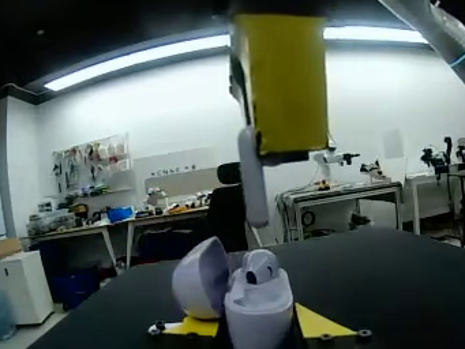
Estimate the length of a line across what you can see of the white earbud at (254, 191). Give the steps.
True span ~ 3.1 cm
Edge pixels: (245, 127), (260, 228)
Span in the image = sqrt((260 - 245)**2 + (228 - 127)**2) = 102 px
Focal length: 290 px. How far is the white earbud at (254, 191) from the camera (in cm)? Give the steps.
Depth = focal length * true span / span in the image = 290 * 3.1 / 102 = 8.8 cm
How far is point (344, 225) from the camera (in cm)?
314.2
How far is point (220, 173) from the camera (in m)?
2.017
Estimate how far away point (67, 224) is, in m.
2.662
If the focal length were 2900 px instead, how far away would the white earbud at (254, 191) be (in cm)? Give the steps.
Depth = focal length * true span / span in the image = 2900 * 3.1 / 102 = 88.1 cm
